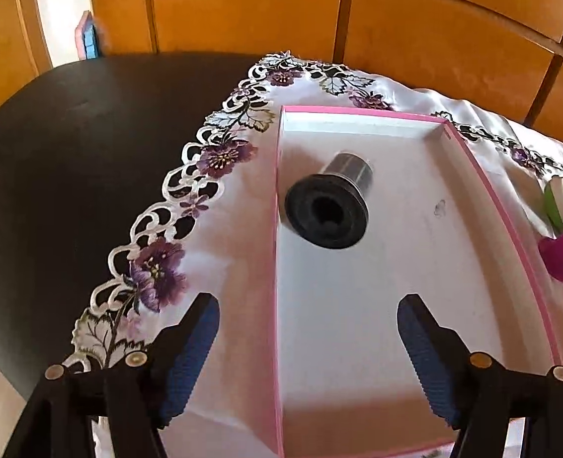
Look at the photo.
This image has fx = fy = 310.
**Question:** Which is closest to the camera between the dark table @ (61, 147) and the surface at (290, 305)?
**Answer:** surface at (290, 305)

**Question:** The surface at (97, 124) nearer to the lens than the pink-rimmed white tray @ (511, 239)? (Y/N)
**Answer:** N

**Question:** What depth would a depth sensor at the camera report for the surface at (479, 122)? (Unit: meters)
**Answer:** 0.356

